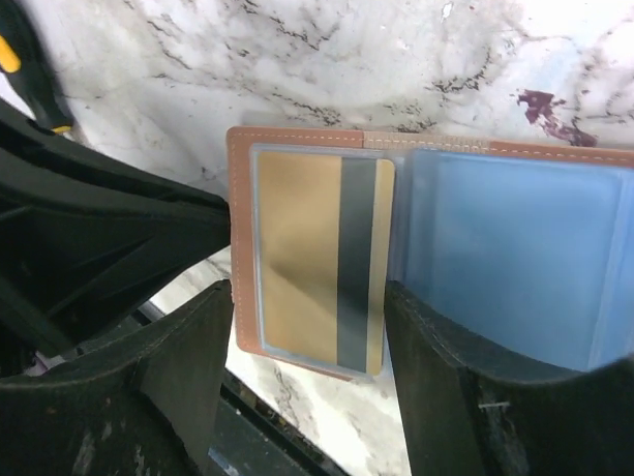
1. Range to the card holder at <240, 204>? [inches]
6.5 in
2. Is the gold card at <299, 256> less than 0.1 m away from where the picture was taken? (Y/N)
N
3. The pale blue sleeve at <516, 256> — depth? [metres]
0.121 m
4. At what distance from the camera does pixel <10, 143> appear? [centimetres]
13.0 cm
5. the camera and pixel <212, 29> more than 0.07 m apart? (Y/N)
Y
